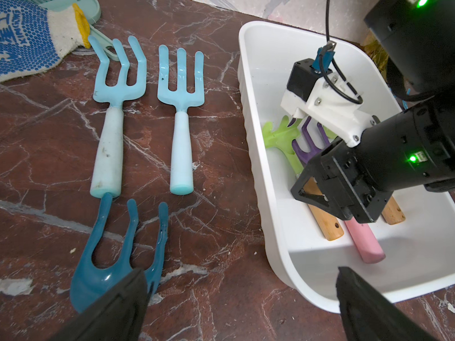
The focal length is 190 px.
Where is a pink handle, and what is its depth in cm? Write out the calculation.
Position in the image: (368, 245)
Opposite edges: (355, 244), (373, 235)
Apparent span = √((373 - 355)² + (244 - 235)²) = 20 px
Real span ≈ 2.5 cm
Distance from the camera = focal length · real span / apparent span = 190 · 2.5 / 20 = 23.8 cm
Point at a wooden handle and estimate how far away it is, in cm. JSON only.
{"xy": [392, 213], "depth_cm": 26.7}
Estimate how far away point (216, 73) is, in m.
0.323
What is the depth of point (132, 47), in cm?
26.1
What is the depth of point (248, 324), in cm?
18.8
